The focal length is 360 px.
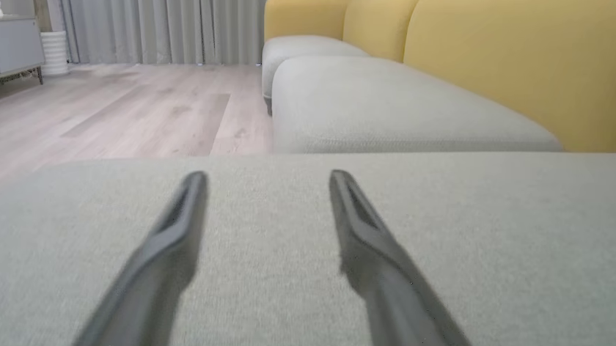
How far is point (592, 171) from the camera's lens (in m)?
0.478

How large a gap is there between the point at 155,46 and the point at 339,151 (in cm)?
331.3

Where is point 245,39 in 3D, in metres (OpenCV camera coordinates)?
(-0.618, -1.320, 3.429)

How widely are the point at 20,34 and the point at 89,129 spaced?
123.5cm

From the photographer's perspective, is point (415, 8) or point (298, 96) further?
point (415, 8)

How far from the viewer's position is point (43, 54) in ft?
7.710

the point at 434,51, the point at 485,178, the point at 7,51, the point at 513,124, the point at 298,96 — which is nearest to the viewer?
the point at 485,178

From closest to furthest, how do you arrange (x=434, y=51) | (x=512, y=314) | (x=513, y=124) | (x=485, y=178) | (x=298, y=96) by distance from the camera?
(x=512, y=314), (x=485, y=178), (x=513, y=124), (x=298, y=96), (x=434, y=51)

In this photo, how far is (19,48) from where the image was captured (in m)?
2.095

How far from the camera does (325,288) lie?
0.835 ft

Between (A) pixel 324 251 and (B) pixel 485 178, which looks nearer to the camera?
(A) pixel 324 251

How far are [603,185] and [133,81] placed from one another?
2841 millimetres

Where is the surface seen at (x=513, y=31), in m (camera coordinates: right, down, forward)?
(0.533, -0.368, 0.961)

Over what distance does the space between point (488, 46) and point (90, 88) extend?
7.917 feet

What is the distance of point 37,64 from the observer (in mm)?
2292

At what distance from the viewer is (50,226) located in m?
0.303

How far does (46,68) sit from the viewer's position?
8.543ft

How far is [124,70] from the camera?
299.2cm

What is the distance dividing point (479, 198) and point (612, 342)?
168mm

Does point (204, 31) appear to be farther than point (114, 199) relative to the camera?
Yes

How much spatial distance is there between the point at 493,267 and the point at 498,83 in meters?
0.877

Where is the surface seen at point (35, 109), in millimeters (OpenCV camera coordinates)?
(-1537, -356, 1826)

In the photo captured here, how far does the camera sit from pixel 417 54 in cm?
152.5
